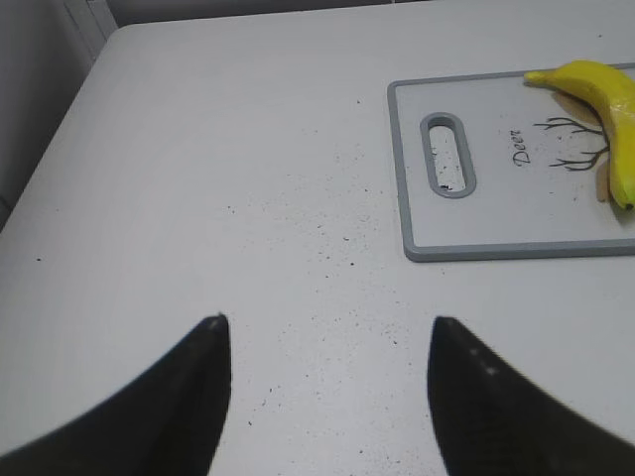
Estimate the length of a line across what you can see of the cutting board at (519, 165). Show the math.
Physical span ≈ 17.7 cm
Endpoints: (395, 171), (604, 161)
Apparent span = √((604 − 395)² + (171 − 161)²) = 209 px
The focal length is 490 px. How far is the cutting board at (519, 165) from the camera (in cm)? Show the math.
Depth = focal length × physical span / apparent span = 490 × 17.7 / 209 = 41.5 cm
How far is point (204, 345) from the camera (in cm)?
10.6
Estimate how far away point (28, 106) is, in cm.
53.5
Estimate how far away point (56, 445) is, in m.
0.066
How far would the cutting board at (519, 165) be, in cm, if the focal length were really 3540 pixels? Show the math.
Depth = focal length × physical span / apparent span = 3540 × 17.7 / 209 = 299.8 cm
